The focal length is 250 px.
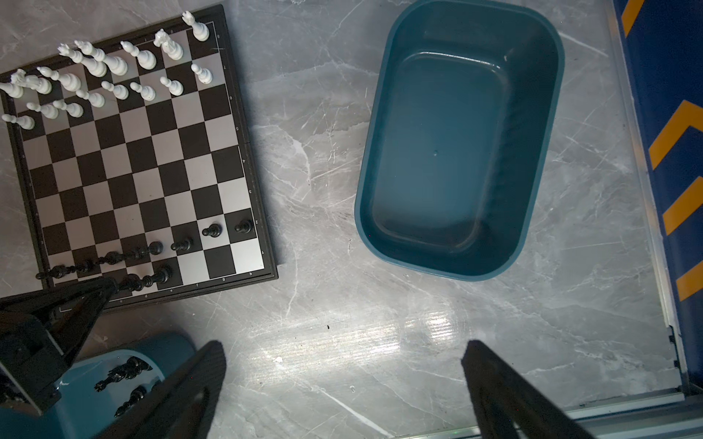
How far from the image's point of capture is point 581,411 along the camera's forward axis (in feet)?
0.972

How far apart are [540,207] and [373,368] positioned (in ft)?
0.905

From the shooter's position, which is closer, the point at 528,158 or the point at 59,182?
the point at 528,158

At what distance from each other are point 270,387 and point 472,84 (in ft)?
1.441

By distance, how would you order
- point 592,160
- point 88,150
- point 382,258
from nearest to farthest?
point 382,258 < point 592,160 < point 88,150

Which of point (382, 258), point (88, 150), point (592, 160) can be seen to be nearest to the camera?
point (382, 258)

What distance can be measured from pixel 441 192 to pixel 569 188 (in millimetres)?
148

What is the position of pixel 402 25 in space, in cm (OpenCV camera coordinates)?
(5.8, -17.1, 24.0)

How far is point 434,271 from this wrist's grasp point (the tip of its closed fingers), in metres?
0.170

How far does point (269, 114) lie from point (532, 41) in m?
0.293

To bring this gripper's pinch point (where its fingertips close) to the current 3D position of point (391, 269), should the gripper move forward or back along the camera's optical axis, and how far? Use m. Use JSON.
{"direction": "forward", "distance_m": 0.215}

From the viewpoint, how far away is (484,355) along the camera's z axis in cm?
8.2

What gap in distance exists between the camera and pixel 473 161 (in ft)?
0.966

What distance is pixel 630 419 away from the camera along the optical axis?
11.55 inches

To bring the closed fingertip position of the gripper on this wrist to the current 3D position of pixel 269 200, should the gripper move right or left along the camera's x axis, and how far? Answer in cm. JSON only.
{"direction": "left", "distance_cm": 9.5}

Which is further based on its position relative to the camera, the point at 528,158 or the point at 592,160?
the point at 592,160

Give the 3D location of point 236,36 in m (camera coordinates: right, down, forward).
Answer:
(-0.137, -0.212, 0.316)

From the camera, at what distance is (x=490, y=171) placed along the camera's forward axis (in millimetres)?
291

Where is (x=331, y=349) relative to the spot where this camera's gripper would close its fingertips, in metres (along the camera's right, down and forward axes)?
(-0.015, 0.115, 0.225)

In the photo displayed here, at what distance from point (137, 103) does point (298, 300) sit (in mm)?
307

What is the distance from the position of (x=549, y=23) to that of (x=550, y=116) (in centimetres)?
7.8

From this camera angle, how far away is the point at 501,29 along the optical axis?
0.812 feet

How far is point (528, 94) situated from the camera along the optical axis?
0.853 ft

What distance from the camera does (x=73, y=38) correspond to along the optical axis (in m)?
0.335

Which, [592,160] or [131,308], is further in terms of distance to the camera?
[131,308]

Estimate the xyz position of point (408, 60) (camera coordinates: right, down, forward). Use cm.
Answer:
(7.7, -17.0, 29.6)

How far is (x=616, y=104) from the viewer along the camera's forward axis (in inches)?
11.14
